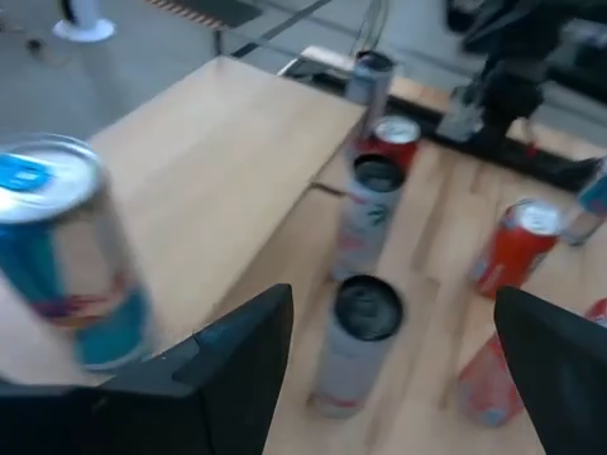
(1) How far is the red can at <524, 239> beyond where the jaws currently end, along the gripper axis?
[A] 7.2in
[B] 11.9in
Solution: B
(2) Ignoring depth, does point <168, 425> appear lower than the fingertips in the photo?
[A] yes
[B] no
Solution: A
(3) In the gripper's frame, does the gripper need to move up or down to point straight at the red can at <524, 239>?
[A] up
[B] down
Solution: B
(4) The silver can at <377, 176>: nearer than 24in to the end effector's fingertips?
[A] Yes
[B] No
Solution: A
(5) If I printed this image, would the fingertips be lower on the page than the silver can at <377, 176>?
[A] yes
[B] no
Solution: A
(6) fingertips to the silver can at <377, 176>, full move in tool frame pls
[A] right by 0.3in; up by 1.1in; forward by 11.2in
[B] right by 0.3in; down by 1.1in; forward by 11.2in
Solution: B
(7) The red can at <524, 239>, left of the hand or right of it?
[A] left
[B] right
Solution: B
